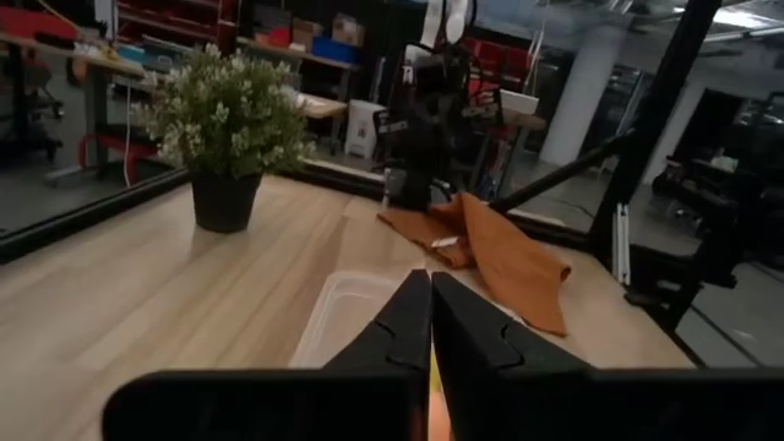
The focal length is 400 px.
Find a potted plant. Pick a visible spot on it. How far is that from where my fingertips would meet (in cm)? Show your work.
Where the fingertips would meet: at (431, 293), depth ≈ 11.0 cm
Potted plant: at (222, 118), depth ≈ 40.5 cm
Ahead = object depth - fingertip depth = 40.5 - 11.0 = 29.5 cm
Right of the fingertips ≈ -18.7 cm
Down from the fingertips ≈ -12.8 cm
Distance = sqrt(ahead^2 + right^2 + down^2) = sqrt(29.5^2 + (-18.7)^2 + (-12.8)^2) = 37.2 cm
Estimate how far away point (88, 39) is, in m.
2.277
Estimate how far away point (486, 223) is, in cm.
62.0
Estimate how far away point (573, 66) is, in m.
5.031
